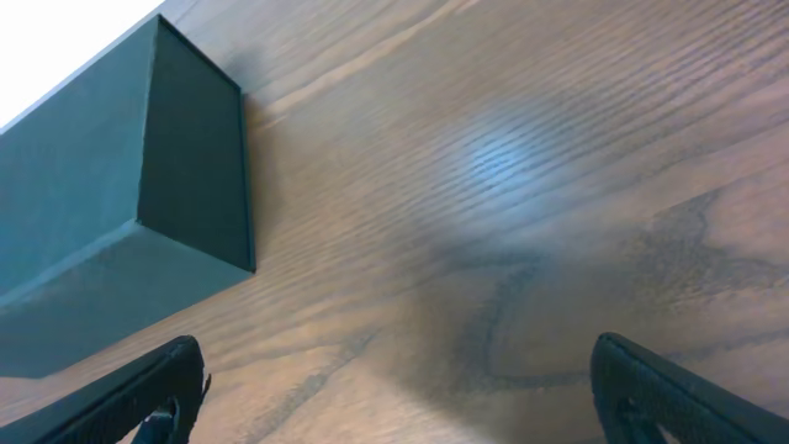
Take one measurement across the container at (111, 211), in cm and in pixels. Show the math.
Real span ~ 20.9 cm
Edge pixels: (128, 33), (128, 334)
Span in the image = 334 - 33 = 301 px
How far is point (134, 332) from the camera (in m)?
0.27
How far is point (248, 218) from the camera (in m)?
0.27
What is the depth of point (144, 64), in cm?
24.7
